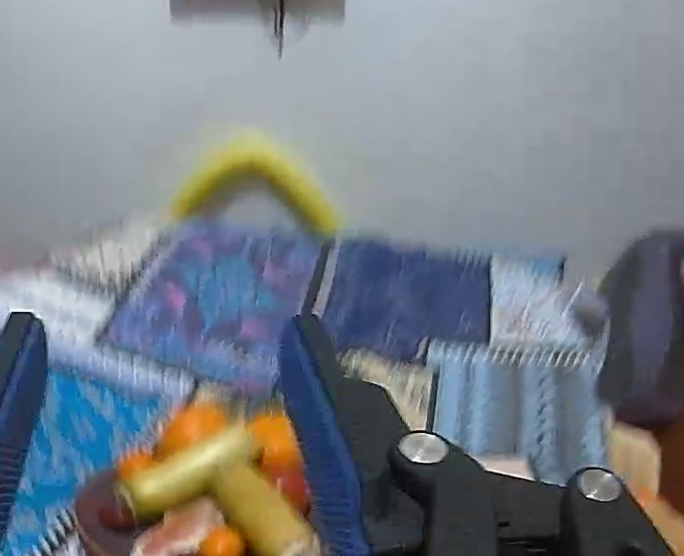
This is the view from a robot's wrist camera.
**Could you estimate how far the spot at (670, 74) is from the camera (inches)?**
53.0

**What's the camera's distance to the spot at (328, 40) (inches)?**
52.6

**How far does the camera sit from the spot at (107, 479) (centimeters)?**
44.2

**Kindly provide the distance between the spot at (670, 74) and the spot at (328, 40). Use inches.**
35.1

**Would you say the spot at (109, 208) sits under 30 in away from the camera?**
no

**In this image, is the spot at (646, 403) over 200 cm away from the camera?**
no

